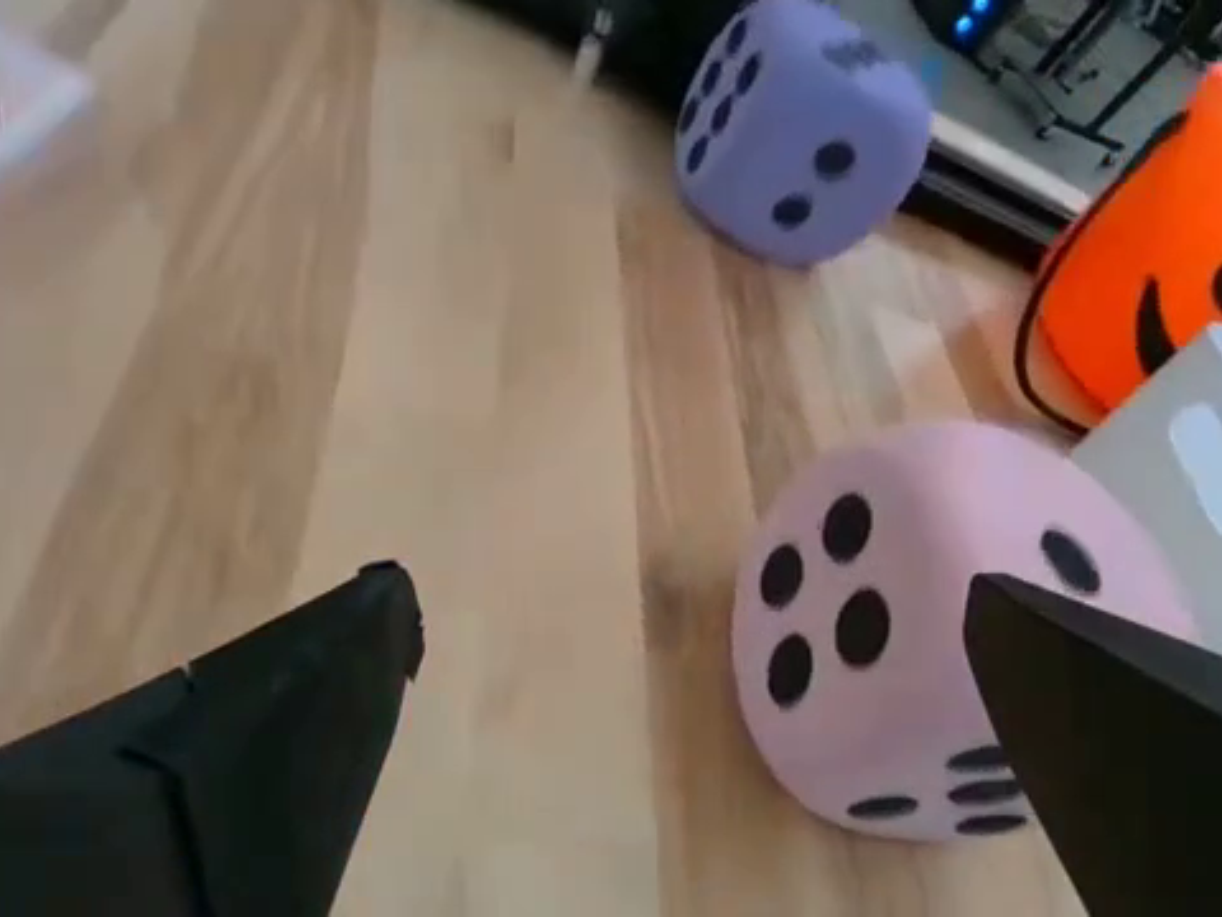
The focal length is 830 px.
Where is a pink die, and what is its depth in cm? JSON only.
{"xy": [940, 505], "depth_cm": 17.6}
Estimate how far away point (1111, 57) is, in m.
3.717
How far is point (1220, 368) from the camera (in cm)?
31.4
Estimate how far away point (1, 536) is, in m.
0.160
